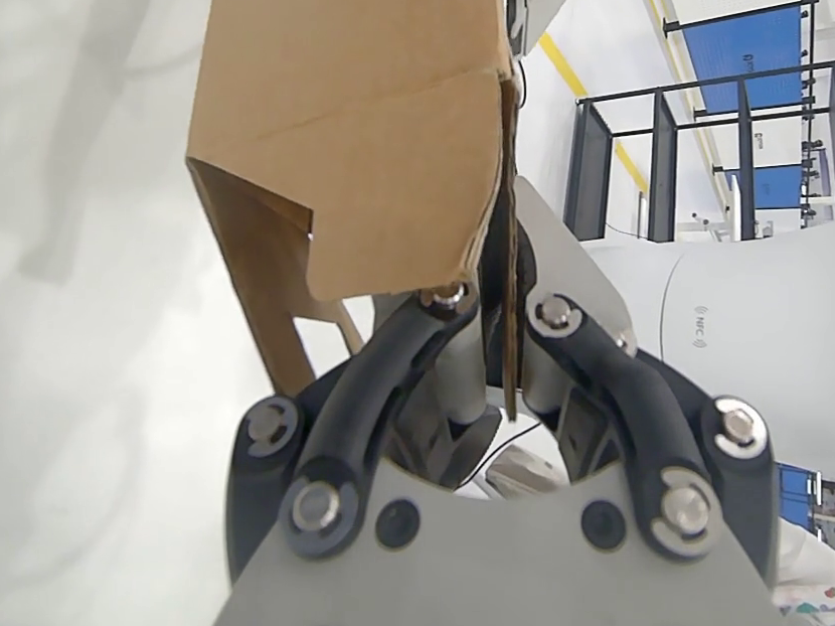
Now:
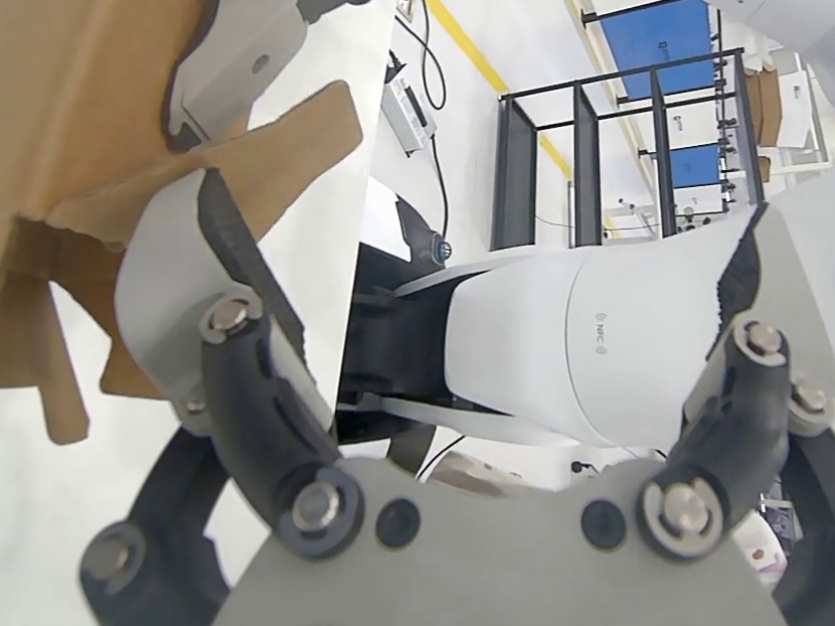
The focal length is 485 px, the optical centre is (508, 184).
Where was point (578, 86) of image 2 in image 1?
[660, 93]
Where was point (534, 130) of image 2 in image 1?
[610, 136]
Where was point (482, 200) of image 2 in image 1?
[554, 203]
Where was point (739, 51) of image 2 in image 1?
out of view
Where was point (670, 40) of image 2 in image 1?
[756, 53]
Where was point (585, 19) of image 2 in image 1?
[666, 28]
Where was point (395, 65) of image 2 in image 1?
hidden
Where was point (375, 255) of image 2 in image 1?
hidden
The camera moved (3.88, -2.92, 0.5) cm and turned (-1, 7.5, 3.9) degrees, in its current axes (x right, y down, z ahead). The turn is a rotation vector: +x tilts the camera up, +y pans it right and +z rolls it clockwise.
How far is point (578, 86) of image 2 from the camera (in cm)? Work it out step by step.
In image 1: (660, 93)
Lens distortion: small
With the camera's turn undone = (660, 93) rotated by (1, -7.5, -3.9) degrees = (587, 79)
Shift in x = 587 - 578 = 9 px, too small to triangulate
Depth by eye ~ 217.3 cm
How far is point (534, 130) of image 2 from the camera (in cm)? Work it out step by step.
In image 1: (610, 136)
Lens distortion: small
With the camera's turn undone = (610, 136) rotated by (1, -7.5, -3.9) degrees = (542, 124)
Shift in x = 542 - 534 = 8 px, too small to triangulate
Depth by eye ~ 247.6 cm
